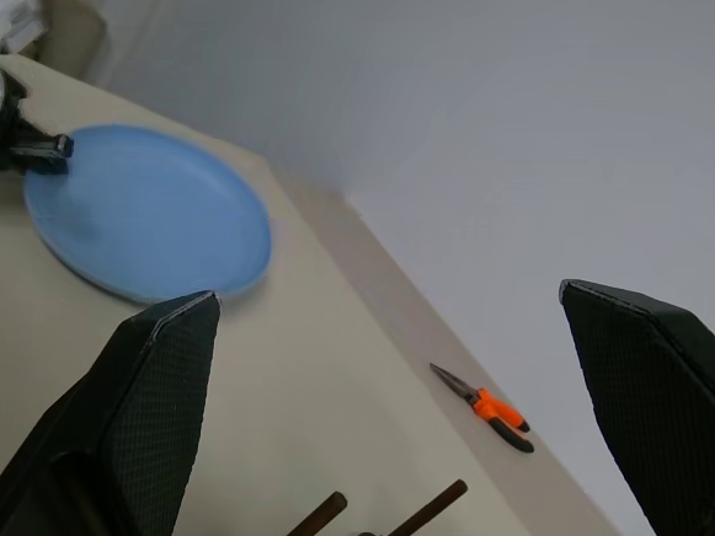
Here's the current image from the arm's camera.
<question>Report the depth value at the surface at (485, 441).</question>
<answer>20.7 in or so.</answer>
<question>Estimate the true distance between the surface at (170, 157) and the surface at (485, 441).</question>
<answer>roughly 17.4 in</answer>
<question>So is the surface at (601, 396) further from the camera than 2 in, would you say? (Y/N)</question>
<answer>Y</answer>
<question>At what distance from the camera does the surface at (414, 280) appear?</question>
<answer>Depth: 30.1 in.</answer>
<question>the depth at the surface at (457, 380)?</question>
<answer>About 23.1 in from the camera.</answer>
